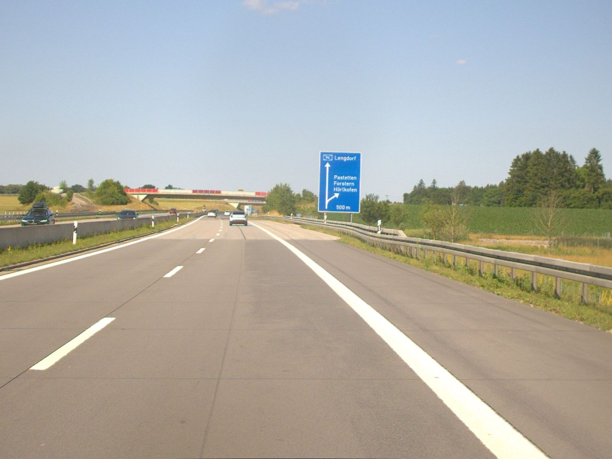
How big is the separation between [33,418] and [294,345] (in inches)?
219

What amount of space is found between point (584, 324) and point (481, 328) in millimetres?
1653

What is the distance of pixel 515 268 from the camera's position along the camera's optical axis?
103 feet

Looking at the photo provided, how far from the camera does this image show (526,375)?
12292 mm

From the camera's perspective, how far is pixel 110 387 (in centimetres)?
1120

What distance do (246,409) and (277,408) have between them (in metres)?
0.24

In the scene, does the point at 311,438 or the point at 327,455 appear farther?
the point at 311,438

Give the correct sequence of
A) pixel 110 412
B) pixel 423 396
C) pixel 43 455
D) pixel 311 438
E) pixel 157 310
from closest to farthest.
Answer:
pixel 43 455
pixel 311 438
pixel 110 412
pixel 423 396
pixel 157 310

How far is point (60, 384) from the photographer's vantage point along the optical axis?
449 inches

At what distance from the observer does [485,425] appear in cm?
975

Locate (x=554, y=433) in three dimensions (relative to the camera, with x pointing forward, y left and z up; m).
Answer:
(9.12, -1.72, -1.40)

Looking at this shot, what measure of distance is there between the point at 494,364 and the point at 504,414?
11.2 feet

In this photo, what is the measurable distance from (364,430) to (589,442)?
1.55 m

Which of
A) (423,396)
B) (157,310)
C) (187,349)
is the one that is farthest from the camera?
(157,310)

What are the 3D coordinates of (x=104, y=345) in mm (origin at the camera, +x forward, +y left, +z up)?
(14635, 2254, -1285)

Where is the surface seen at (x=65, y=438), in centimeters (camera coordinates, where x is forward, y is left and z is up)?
(877, 162, -139)

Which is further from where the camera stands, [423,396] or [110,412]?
[423,396]

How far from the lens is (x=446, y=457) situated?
818 centimetres

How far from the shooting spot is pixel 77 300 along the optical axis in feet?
71.1

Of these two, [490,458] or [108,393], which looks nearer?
[490,458]

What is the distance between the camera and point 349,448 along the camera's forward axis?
841 cm

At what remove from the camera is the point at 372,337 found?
1583 cm

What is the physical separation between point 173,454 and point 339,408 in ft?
7.47
